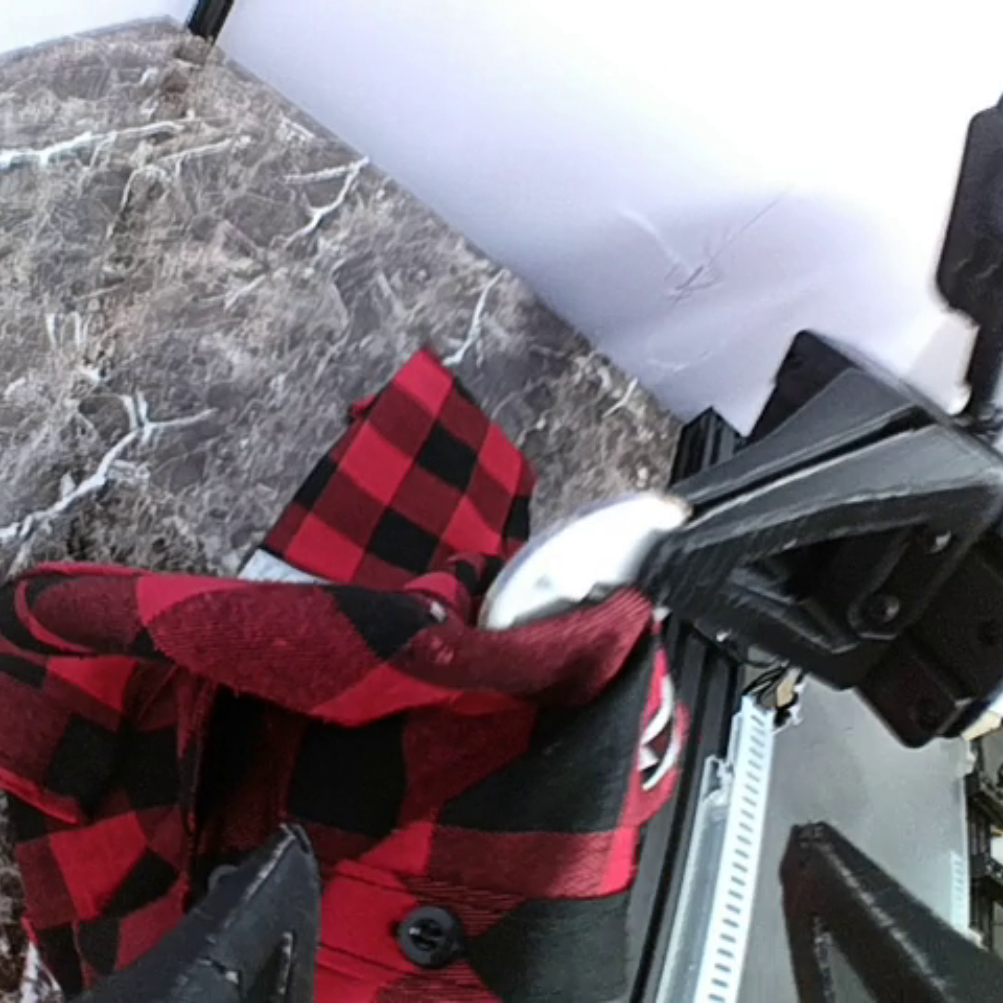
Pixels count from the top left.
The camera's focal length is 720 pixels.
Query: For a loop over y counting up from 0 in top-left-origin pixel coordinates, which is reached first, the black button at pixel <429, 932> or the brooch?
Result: the brooch
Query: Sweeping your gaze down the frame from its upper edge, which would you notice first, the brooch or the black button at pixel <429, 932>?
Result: the brooch
